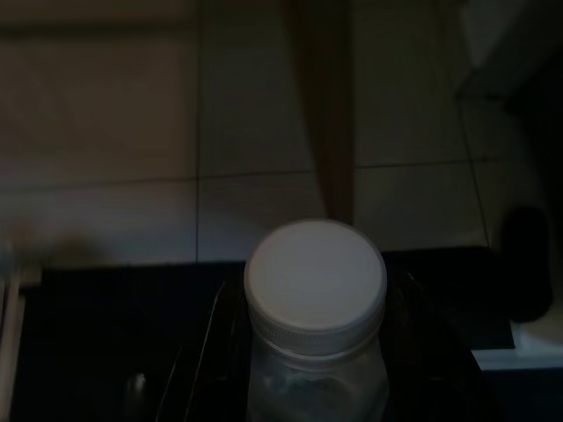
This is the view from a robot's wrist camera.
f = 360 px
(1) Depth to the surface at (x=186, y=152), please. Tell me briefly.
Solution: I'd estimate 76.0 cm.
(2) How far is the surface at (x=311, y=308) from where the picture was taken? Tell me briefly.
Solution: Estimated at 7.6 cm.
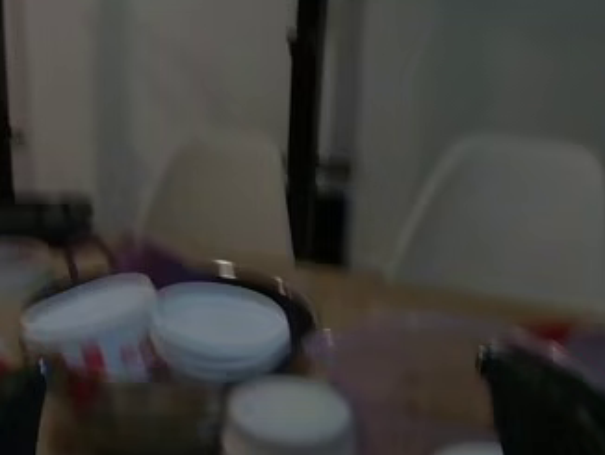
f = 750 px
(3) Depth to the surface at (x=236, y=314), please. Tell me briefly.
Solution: I'd estimate 46.9 cm.
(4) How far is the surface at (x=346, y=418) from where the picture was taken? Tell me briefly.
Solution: Estimated at 26.9 cm.
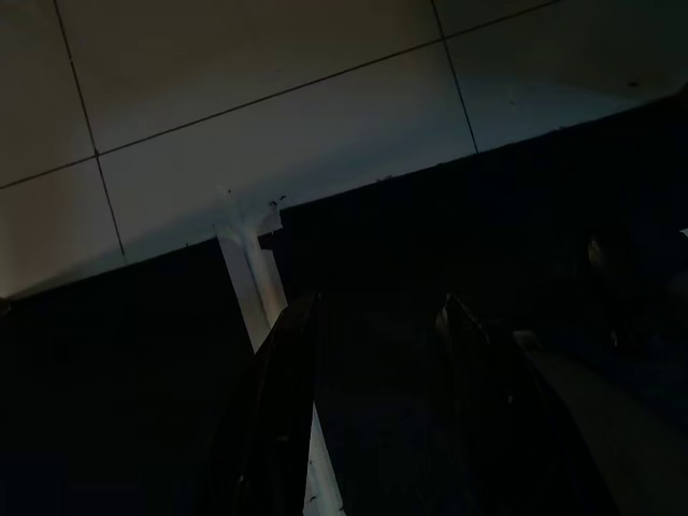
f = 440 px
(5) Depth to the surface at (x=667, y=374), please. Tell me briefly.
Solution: I'd estimate 58.6 cm.
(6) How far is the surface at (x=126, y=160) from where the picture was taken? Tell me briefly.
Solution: Estimated at 67.5 cm.
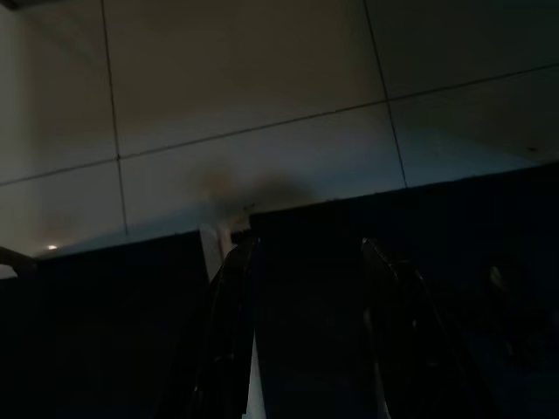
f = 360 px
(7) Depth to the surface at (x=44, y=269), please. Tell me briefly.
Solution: I'd estimate 71.3 cm.
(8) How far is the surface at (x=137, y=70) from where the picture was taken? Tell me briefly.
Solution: Estimated at 78.8 cm.
